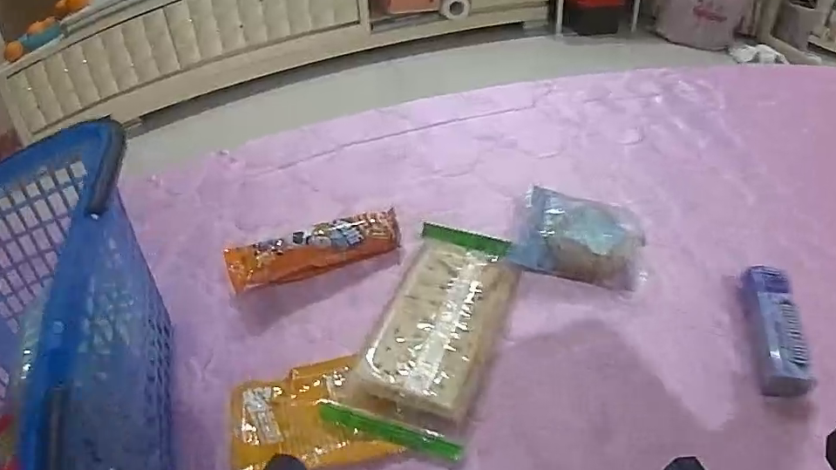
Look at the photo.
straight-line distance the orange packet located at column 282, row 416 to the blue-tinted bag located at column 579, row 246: 18.3 centimeters.
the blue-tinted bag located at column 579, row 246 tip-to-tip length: 7.6 centimeters.
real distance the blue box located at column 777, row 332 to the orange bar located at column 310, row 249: 26.4 centimeters.
